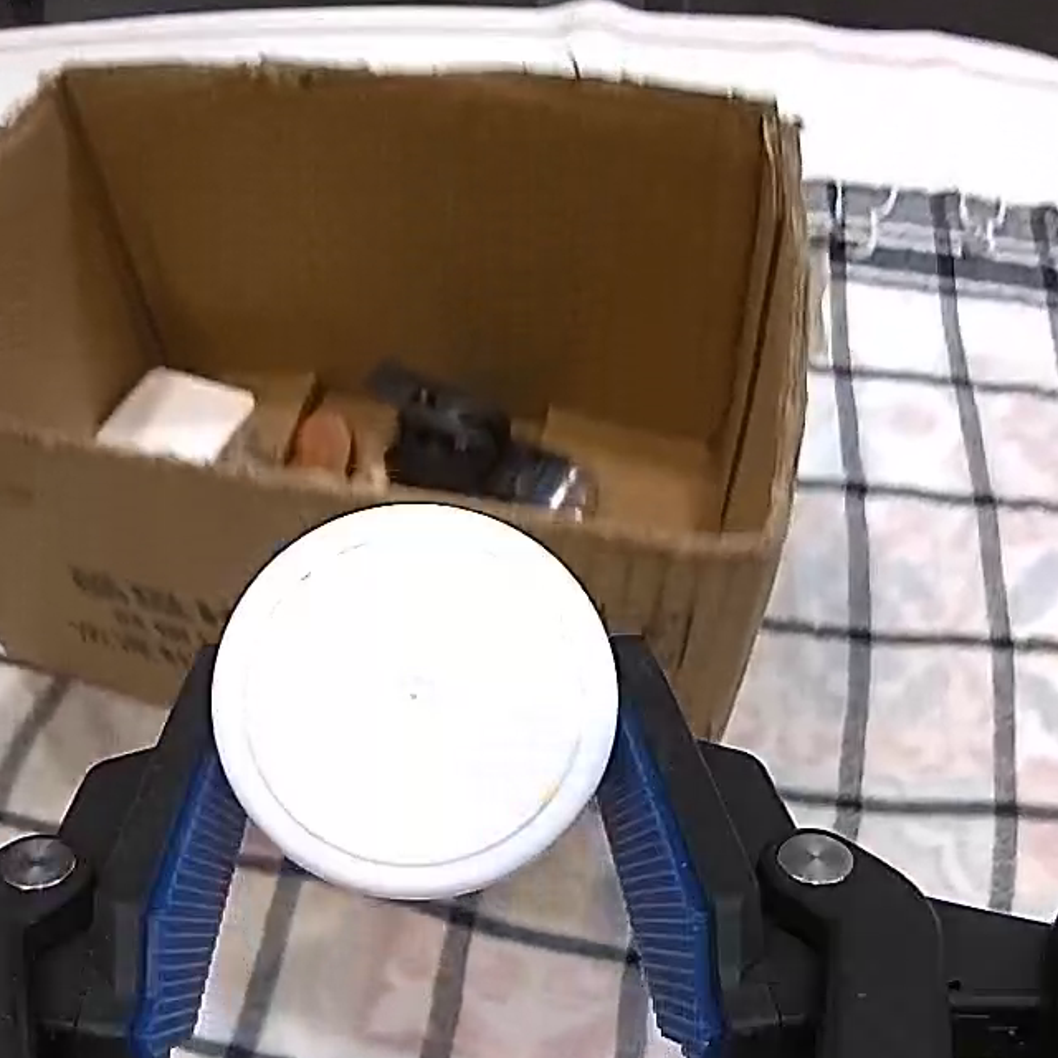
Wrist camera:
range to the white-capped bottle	3.7 inches
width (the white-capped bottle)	1.5 inches
